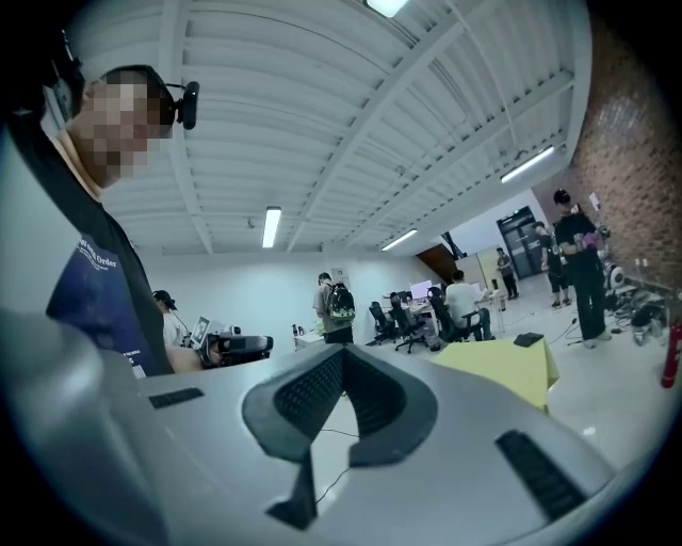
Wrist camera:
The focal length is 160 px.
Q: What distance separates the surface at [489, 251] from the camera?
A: Around 444.6 cm.
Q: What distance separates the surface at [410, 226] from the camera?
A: Around 430.5 cm.
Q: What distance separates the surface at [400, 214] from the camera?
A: Around 361.1 cm.
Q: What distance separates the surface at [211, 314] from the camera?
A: Around 264.5 cm.
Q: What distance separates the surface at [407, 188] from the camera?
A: Around 258.2 cm.
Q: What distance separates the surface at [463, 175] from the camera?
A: Around 239.0 cm.
